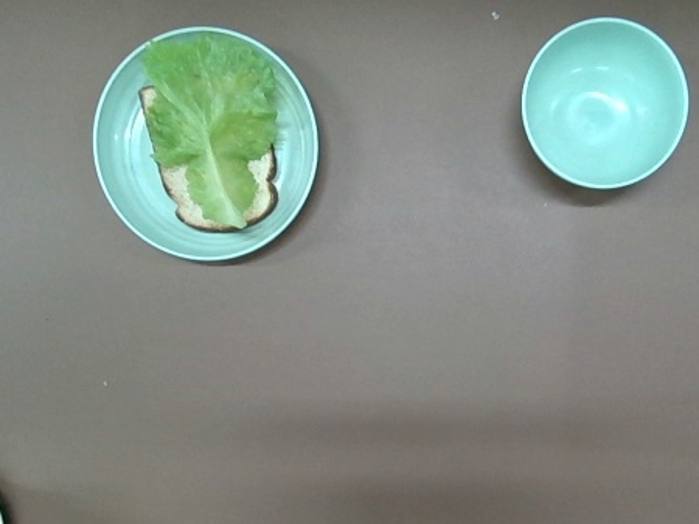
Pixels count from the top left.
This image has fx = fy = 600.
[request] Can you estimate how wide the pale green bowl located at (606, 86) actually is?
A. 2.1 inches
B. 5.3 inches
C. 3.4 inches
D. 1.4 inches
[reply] B. 5.3 inches
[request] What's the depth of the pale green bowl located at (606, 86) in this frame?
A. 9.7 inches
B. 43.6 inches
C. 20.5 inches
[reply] C. 20.5 inches
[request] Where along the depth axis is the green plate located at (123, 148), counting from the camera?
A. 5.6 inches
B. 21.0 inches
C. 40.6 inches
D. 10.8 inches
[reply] B. 21.0 inches
